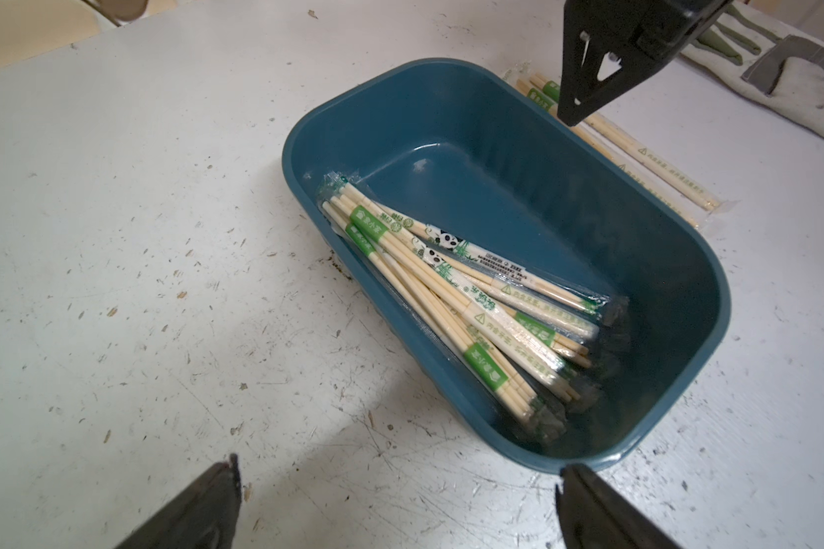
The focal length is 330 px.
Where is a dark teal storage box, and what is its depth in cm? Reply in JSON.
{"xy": [446, 141], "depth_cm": 30.0}
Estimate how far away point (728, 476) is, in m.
0.19
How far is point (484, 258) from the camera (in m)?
0.25
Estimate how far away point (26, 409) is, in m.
0.20
